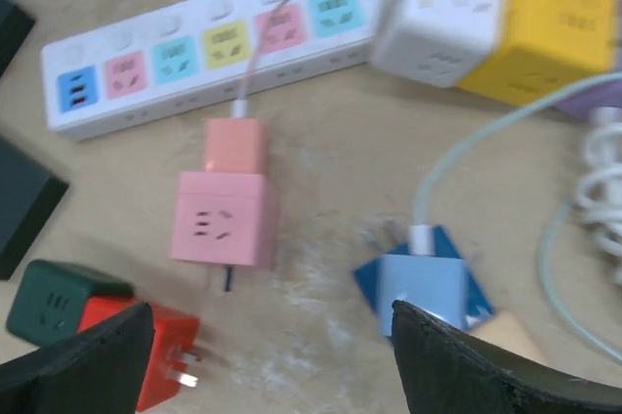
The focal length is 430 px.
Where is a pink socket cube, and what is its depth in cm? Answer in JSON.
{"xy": [225, 220], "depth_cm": 26.7}
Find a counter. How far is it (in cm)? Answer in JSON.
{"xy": [322, 410], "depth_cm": 29.7}
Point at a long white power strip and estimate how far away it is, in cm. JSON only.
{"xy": [205, 49], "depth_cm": 32.1}
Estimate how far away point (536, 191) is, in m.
0.29
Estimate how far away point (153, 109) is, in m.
0.34
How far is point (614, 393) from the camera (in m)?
0.07
